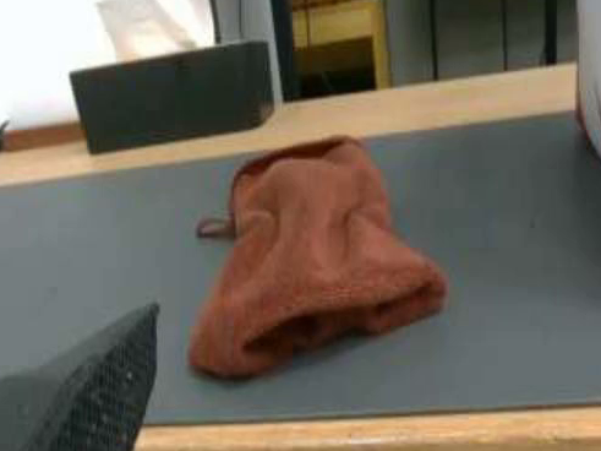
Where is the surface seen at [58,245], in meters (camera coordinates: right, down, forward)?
(-0.190, 0.013, 0.488)

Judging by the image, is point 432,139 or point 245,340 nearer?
point 245,340

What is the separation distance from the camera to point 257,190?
1.221 feet

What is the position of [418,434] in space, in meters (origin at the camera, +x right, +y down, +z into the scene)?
(0.043, 0.058, 0.211)

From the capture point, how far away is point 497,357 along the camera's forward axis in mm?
240

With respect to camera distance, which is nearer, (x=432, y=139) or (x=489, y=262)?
(x=489, y=262)

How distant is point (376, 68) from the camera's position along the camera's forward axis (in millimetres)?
2637

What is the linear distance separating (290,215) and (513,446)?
15.1 centimetres

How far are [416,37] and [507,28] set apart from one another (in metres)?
0.426

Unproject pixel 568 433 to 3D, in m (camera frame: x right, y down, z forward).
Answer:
(0.094, 0.054, 0.197)

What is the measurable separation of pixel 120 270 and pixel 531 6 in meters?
2.599

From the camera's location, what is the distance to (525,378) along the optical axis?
0.224 metres

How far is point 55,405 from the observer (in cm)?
8.9

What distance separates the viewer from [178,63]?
785 mm

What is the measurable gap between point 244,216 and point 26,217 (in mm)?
324

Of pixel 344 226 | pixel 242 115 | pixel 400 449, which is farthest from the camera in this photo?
pixel 242 115

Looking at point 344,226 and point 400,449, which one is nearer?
point 400,449

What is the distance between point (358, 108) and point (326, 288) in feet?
1.849

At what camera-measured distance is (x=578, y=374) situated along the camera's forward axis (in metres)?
0.219

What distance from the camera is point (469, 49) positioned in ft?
8.972

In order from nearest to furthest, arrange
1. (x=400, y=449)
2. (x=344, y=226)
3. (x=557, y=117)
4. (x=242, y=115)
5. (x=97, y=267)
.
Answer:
(x=400, y=449), (x=344, y=226), (x=97, y=267), (x=557, y=117), (x=242, y=115)

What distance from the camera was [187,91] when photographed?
794mm

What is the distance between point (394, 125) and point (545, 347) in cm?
44.5
